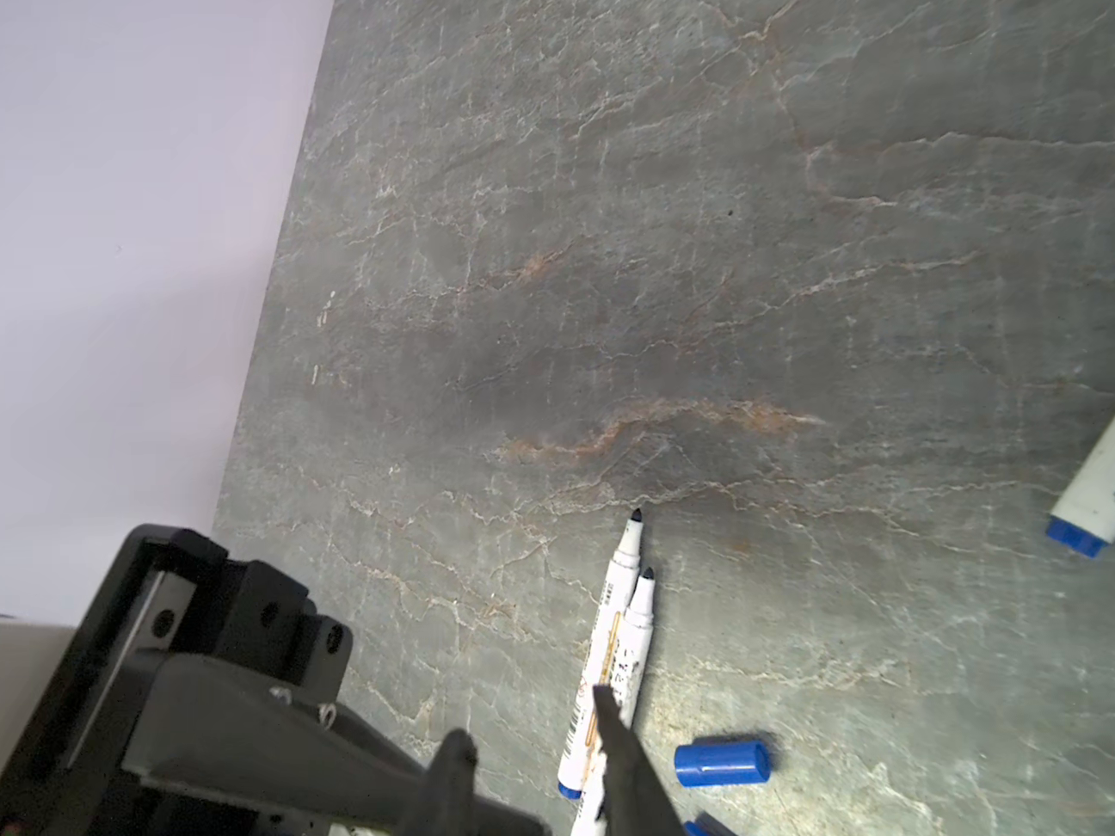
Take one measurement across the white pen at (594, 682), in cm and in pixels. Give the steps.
Actual span ~ 12.5 cm
Edge pixels: (565, 797), (638, 510)
Span in the image = sqrt((638 - 565)**2 + (797 - 510)**2) = 296 px
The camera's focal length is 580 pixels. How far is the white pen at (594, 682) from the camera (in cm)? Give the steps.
Distance from the camera = focal length * actual span / span in the image = 580 * 12.5 / 296 = 24.5 cm
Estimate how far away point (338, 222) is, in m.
0.530
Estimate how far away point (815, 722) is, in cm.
20.8
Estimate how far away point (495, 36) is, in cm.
39.8
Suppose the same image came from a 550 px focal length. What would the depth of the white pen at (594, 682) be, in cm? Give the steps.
Distance from the camera = focal length * actual span / span in the image = 550 * 12.5 / 296 = 23.2 cm
